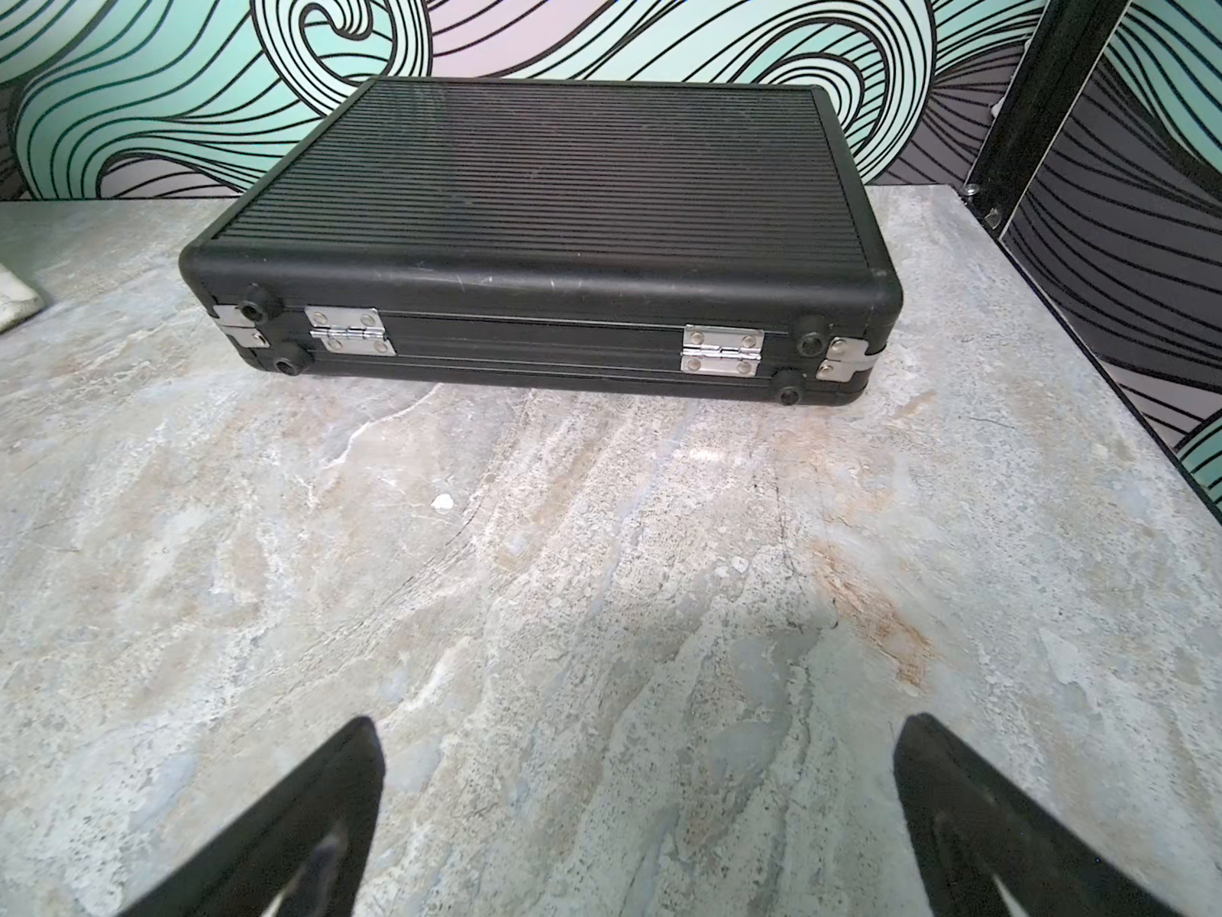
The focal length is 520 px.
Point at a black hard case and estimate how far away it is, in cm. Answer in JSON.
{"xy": [547, 221], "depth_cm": 22.7}
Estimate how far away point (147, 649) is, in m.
0.179
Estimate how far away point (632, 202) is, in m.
0.237
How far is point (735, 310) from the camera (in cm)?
20.4
